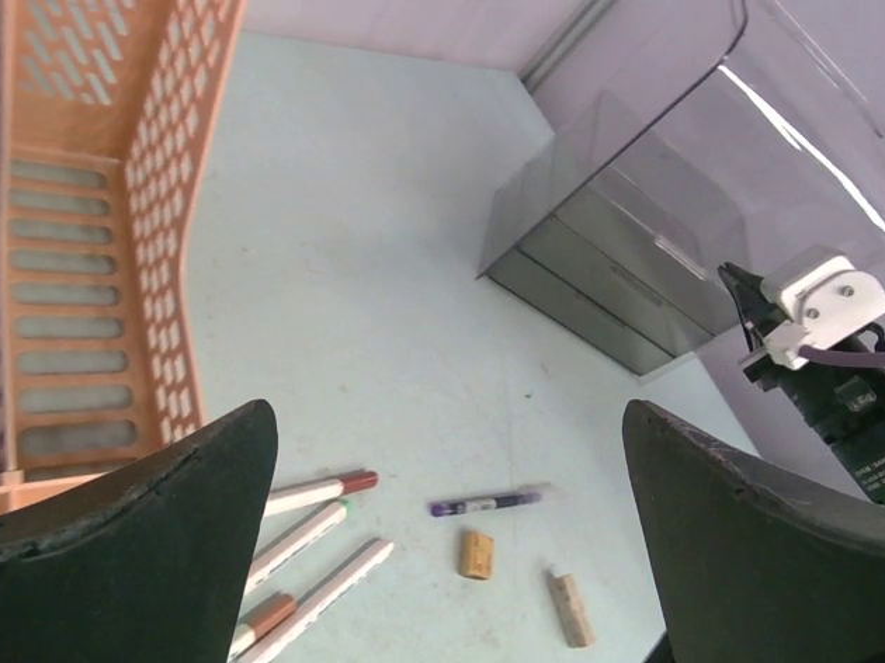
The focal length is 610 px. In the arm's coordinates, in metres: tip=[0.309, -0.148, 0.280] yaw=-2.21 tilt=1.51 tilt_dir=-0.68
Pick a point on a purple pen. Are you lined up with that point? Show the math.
Purple pen: at (521, 497)
Going straight down, the gripper lands at: (173, 607)
Gap right in the image ~ 0.260 m
Gap up in the image ~ 0.117 m
Image right, in the arm's axes = (cos(yaw), sin(yaw)) = (cos(-2.21), sin(-2.21)) = (-0.597, -0.803)
Image up, in the arm's axes = (-sin(yaw), cos(yaw)) = (0.803, -0.597)
Move = gap right * image right + gap up * image up = 0.260 * (-0.597, -0.803) + 0.117 * (0.803, -0.597) = (-0.061, -0.279) m
Target = tip + move = (0.309, -0.148) + (-0.061, -0.279) = (0.248, -0.427) m
Length of the move = sqrt((-0.061)**2 + (-0.279)**2) = 0.286 m
Lined up (within 0.02 m)? 0.286 >= 0.02, so no
